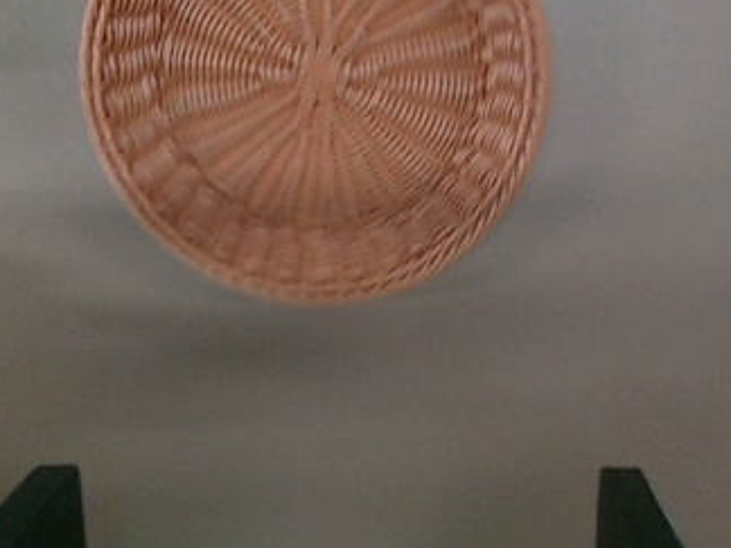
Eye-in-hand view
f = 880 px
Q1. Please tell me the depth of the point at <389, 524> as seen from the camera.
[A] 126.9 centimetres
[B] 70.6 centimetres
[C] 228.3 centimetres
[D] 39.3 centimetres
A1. [B] 70.6 centimetres

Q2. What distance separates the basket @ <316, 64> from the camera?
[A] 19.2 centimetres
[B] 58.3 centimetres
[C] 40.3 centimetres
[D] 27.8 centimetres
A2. [B] 58.3 centimetres

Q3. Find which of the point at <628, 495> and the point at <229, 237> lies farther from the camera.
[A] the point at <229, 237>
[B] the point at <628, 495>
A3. [A] the point at <229, 237>

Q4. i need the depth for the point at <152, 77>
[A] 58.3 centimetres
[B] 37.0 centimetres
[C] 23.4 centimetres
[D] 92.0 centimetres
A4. [A] 58.3 centimetres

